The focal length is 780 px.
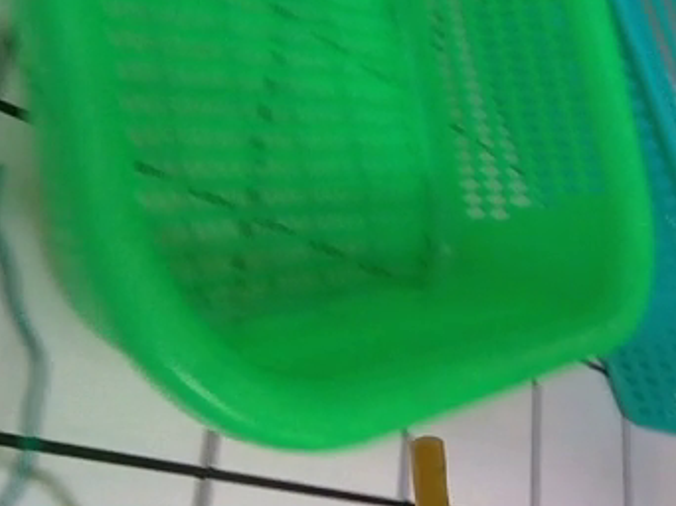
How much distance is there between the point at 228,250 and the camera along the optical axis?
30.3 centimetres

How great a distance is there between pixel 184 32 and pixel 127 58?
0.098 feet

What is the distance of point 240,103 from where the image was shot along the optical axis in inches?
12.65

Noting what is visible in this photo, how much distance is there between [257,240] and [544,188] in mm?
139

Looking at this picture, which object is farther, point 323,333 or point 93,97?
point 323,333

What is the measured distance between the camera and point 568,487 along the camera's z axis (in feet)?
1.385

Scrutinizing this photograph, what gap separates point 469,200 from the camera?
38.2 cm

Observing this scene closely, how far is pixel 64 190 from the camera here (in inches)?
6.66

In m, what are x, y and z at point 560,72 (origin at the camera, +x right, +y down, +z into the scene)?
(0.103, -0.084, 0.354)

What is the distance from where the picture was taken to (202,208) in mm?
299

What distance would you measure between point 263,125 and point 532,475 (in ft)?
0.751

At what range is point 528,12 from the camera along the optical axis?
365mm

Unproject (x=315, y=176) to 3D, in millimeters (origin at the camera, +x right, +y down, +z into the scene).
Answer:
(-9, -33, 341)

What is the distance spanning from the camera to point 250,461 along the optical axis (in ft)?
0.953

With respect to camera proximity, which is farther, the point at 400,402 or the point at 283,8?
the point at 283,8

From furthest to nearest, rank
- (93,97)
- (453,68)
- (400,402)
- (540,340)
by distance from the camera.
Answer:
(453,68), (540,340), (400,402), (93,97)

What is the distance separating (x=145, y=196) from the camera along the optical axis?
0.925ft

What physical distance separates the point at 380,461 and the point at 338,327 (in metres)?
0.069

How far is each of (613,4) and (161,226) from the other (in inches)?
9.02

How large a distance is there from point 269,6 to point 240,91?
4.7 cm

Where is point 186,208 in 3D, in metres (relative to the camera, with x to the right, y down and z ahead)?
(-0.054, -0.016, 0.294)

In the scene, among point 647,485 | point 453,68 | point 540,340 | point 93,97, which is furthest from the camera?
point 647,485

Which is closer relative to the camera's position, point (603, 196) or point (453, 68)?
point (603, 196)
